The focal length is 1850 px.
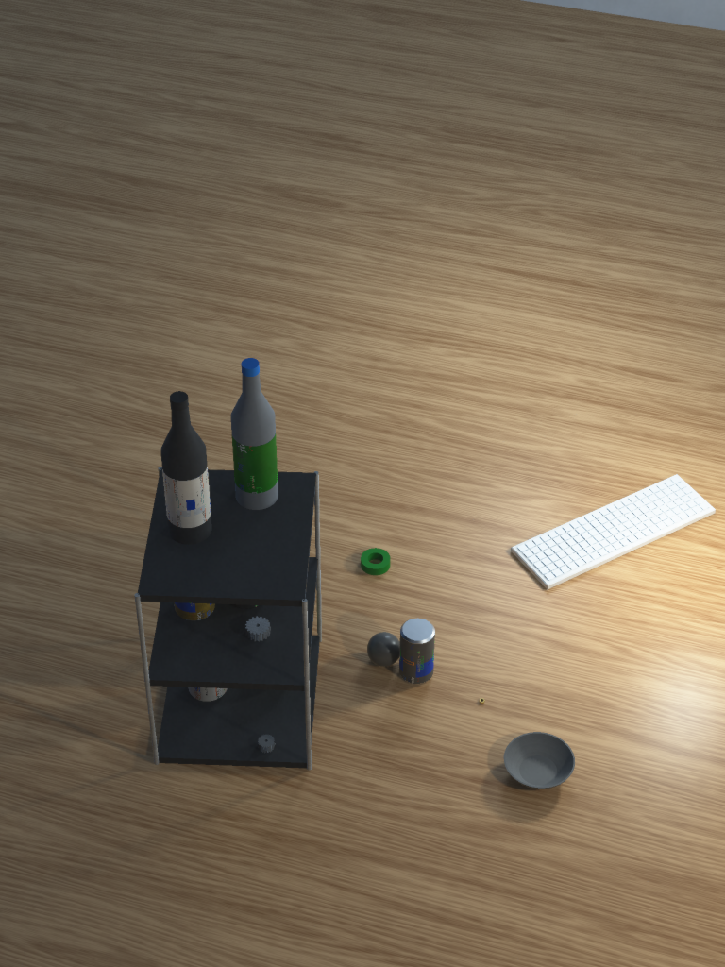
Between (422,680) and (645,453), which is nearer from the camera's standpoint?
(422,680)

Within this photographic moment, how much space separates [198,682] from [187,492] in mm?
362

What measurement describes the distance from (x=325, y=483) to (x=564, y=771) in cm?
91.0

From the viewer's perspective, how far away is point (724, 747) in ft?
11.30

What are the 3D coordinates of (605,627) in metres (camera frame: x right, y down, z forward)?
(0.482, 0.285, 3.669)

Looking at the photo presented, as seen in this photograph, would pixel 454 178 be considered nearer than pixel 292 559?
No

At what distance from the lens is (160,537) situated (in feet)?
10.55

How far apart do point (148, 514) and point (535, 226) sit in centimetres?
138.4

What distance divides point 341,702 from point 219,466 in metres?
0.72

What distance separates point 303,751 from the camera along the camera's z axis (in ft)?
11.21

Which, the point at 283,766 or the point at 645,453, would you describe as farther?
the point at 645,453

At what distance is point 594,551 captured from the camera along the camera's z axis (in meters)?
3.80

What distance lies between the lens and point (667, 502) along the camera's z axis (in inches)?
154.07

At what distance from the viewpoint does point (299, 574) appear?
10.339 feet

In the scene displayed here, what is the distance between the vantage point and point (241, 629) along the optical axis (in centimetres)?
335.0

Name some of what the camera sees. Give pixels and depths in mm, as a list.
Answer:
- ball (383, 649): 3547 mm

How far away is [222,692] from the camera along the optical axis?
3.50 m

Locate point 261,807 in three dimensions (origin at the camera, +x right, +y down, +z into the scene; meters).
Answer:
(-0.183, 0.585, 3.341)
